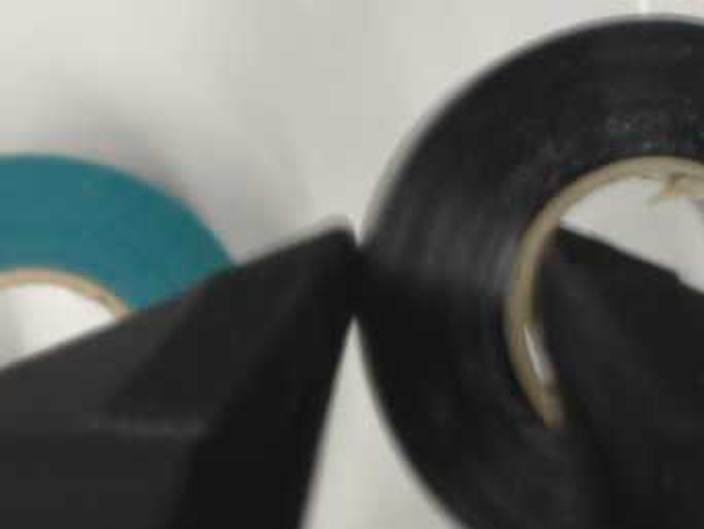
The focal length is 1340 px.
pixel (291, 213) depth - 22.7 cm
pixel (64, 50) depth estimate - 21.9 cm
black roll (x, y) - (651, 95)
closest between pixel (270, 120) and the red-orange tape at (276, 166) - No red-orange tape visible
